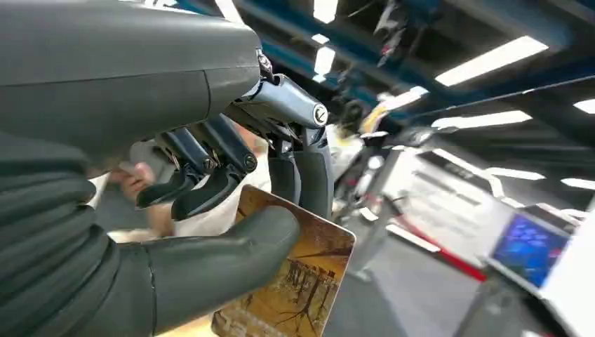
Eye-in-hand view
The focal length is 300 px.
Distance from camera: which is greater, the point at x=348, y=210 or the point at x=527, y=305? The point at x=348, y=210.
